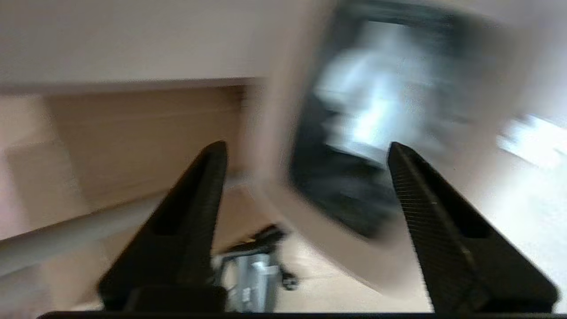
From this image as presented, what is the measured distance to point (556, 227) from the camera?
361 millimetres

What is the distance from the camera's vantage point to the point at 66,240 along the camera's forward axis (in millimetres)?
159

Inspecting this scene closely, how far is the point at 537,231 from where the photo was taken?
0.377m

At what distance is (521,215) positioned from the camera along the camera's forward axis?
0.388 meters
